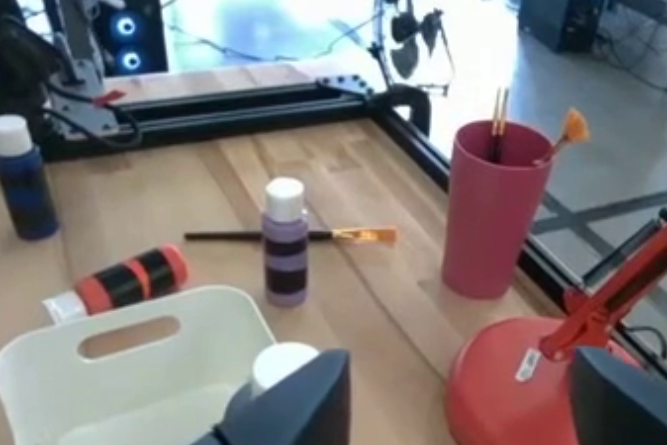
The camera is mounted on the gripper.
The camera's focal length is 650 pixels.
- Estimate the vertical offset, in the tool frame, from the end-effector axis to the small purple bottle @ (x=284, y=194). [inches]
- down 2.1 in
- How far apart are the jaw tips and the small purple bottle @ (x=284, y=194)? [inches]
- 14.2 in
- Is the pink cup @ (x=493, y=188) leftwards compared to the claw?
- no
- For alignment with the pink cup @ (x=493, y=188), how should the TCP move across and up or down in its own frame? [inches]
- right 1.8 in / down 2.1 in
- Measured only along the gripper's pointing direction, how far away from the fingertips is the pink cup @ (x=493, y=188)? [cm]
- 36.4 cm
